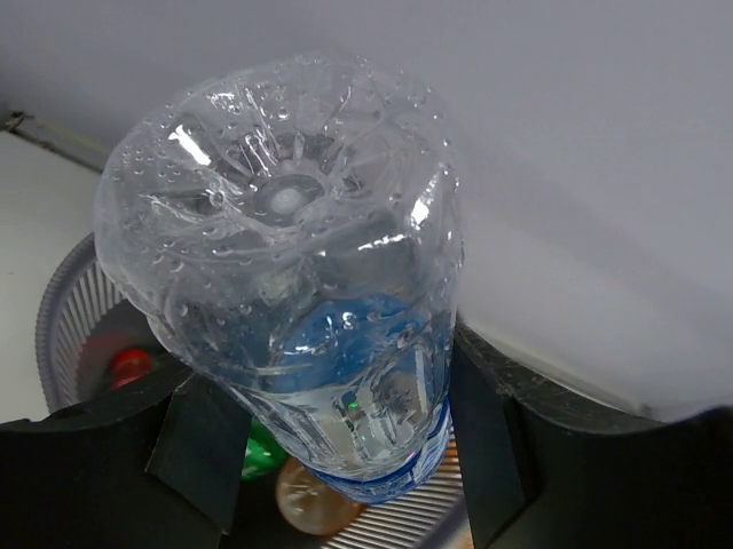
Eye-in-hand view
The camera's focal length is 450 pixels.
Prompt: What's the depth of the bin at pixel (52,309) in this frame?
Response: 21 cm or so.

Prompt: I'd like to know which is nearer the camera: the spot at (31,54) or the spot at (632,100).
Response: The closer one is the spot at (632,100).

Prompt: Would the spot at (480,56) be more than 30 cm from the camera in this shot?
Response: Yep.

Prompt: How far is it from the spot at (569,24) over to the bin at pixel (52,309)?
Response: 40 cm or so.

